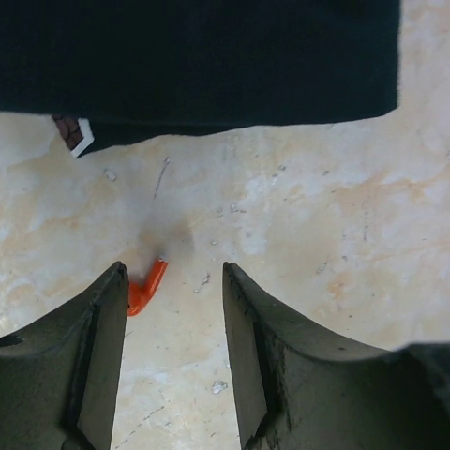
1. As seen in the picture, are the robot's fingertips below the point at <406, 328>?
No.
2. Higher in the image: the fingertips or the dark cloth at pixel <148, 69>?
The dark cloth at pixel <148, 69> is higher in the image.
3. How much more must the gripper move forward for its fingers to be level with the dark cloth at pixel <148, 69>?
Close to 1.0 in.
